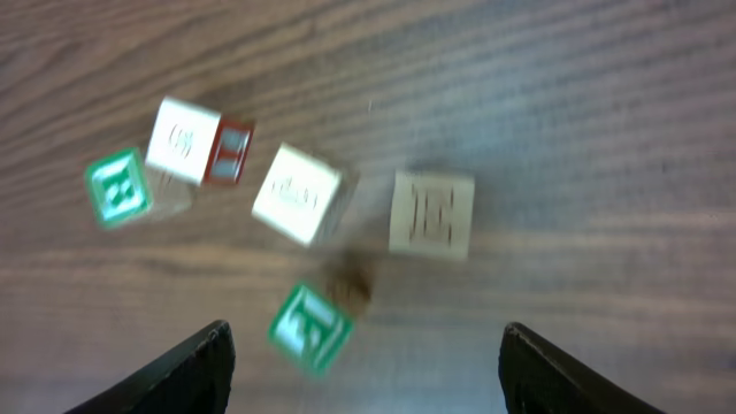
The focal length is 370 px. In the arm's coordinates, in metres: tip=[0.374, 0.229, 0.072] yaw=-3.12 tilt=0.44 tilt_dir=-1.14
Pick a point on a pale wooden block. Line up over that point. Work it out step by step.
Pale wooden block: pixel (432, 196)
Where the gripper would land: (397, 276)
Offset right in the picture ≈ 0.016 m
Offset up in the picture ≈ 0.038 m
Picture right, in the arm's axes = (cos(yaw), sin(yaw)) = (cos(-3.12), sin(-3.12)) = (-1.000, -0.022)
Picture up, in the arm's axes = (-sin(yaw), cos(yaw)) = (0.022, -1.000)
Move = offset right · picture right + offset up · picture up = 0.016 · (-1.000, -0.022) + 0.038 · (0.022, -1.000) = (-0.015, -0.038) m
Goal = tip + move = (0.374, 0.229) + (-0.015, -0.038) = (0.359, 0.191) m
Distance to move = √((-0.015)² + (-0.038)²) = 0.041 m
Lined up before the move (within 0.02 m)? 0.041 ≥ 0.02, so no
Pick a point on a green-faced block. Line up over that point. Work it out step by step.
Green-faced block: pixel (311, 329)
Where the gripper would land: (397, 276)
Offset right in the picture ≈ -0.032 m
Offset up in the picture ≈ -0.017 m
Picture right, in the arm's axes = (cos(yaw), sin(yaw)) = (cos(-3.12), sin(-3.12)) = (-1.000, -0.022)
Picture up, in the arm's axes = (-sin(yaw), cos(yaw)) = (0.022, -1.000)
Move = offset right · picture right + offset up · picture up = -0.032 · (-1.000, -0.022) + (-0.017) · (0.022, -1.000) = (0.032, 0.018) m
Goal = tip + move = (0.374, 0.229) + (0.032, 0.018) = (0.406, 0.247) m
Distance to move = √(0.032² + 0.018²) = 0.037 m
Lined up before the move (within 0.02 m)? 0.037 ≥ 0.02, so no
